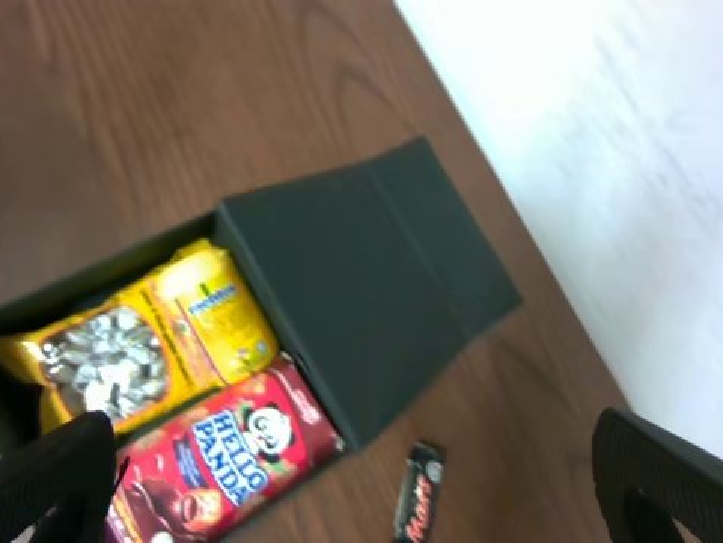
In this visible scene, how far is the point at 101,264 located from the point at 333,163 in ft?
0.749

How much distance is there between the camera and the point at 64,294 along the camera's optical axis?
1.077 ft

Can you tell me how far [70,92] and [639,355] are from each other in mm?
590

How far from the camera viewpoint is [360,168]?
0.472m

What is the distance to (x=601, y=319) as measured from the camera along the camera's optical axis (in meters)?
0.522

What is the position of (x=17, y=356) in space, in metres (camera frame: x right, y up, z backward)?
(-0.228, -0.056, -0.315)

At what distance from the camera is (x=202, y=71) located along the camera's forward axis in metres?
0.445

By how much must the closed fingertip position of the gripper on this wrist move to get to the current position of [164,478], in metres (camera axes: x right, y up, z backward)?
(-0.116, -0.091, -0.197)

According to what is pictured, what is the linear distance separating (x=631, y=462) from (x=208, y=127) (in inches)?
16.87

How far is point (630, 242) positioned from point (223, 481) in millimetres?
405

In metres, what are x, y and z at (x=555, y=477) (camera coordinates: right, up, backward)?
(0.183, -0.195, -0.468)

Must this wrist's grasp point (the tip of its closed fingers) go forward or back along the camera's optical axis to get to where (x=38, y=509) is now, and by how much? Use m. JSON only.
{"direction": "back", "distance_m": 0.023}

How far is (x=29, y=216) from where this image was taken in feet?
1.219

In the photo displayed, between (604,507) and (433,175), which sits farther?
(433,175)

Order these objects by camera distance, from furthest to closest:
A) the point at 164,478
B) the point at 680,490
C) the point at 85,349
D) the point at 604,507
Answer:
the point at 85,349
the point at 164,478
the point at 604,507
the point at 680,490

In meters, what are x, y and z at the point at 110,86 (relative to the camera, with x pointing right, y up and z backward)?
(-0.218, 0.161, -0.415)

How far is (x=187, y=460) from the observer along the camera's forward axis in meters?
0.298

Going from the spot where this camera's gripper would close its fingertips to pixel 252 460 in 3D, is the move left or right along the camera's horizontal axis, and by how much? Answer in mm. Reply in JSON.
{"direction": "left", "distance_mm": 66}

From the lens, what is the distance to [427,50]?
1.756 feet

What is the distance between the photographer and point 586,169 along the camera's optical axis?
18.31 inches

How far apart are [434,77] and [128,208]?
341 millimetres

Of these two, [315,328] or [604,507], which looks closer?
[604,507]

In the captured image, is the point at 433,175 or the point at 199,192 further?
the point at 433,175

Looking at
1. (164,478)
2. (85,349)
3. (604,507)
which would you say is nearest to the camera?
(604,507)

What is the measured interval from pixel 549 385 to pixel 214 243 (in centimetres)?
34.7

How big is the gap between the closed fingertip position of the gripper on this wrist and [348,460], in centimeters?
33.8

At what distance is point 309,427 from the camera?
0.325 meters
